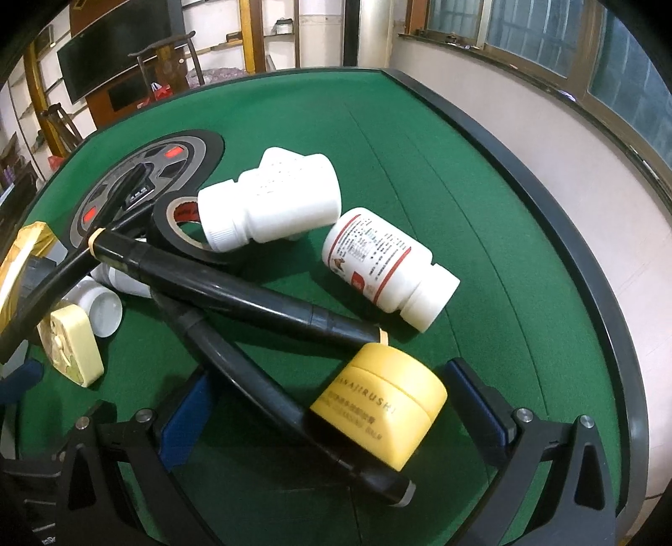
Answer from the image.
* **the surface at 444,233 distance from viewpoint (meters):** 0.158
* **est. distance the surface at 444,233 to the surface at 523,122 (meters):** 1.021
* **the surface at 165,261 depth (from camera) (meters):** 0.089
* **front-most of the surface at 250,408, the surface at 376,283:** surface at 250,408
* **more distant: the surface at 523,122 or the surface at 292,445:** surface at 523,122
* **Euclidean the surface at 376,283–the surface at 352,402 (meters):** 0.053
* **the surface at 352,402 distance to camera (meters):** 0.076
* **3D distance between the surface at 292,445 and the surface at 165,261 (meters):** 0.094
